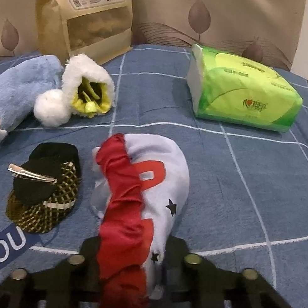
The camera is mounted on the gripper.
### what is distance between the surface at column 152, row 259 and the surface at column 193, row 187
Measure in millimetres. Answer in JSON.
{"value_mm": 79}

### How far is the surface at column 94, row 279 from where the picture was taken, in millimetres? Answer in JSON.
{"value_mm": 63}

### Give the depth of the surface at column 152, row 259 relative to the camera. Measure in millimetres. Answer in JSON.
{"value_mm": 77}

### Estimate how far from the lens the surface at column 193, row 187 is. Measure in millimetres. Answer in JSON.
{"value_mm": 147}

